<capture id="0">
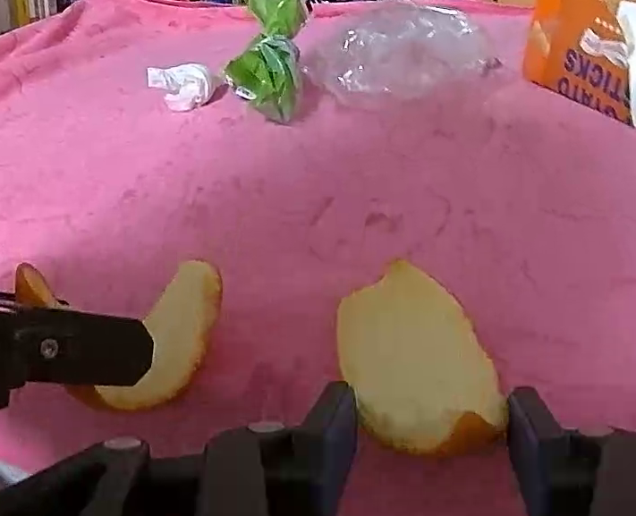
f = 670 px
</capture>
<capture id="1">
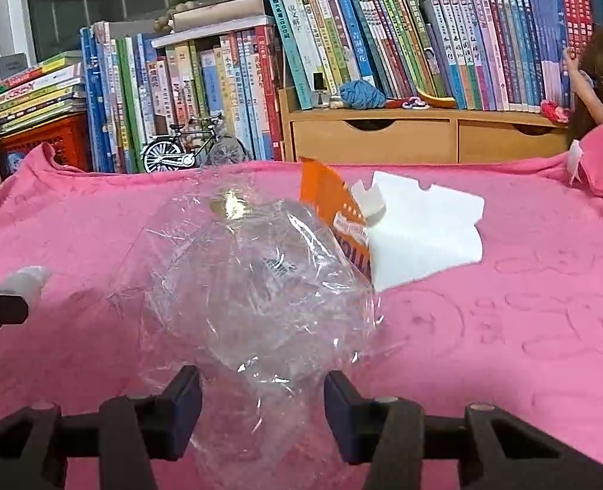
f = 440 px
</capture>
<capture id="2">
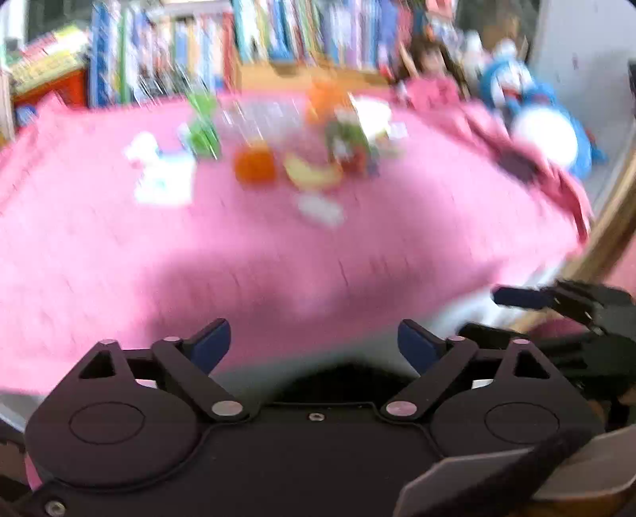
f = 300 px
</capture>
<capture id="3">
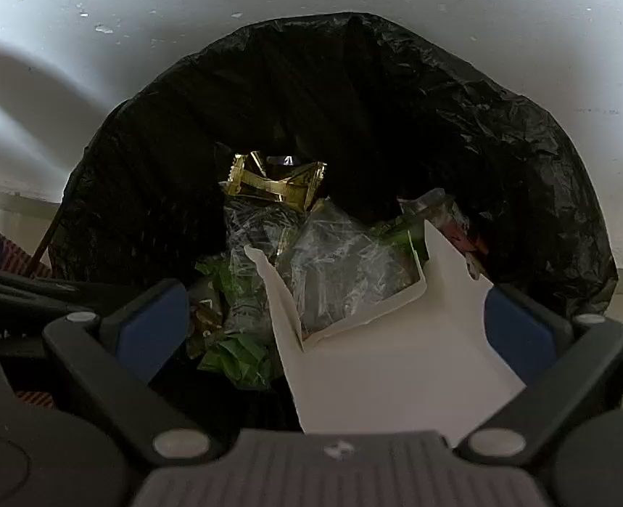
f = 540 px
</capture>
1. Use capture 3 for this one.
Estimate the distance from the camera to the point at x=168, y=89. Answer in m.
approximately 0.323 metres
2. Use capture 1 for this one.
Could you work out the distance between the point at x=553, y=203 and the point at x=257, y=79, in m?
approximately 0.466 metres
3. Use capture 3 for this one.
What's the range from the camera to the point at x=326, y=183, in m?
approximately 0.370 metres
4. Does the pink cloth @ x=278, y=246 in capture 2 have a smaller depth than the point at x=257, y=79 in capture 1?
yep
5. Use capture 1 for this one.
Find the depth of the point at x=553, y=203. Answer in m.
approximately 0.451 metres
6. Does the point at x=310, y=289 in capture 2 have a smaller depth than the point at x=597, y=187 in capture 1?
yep
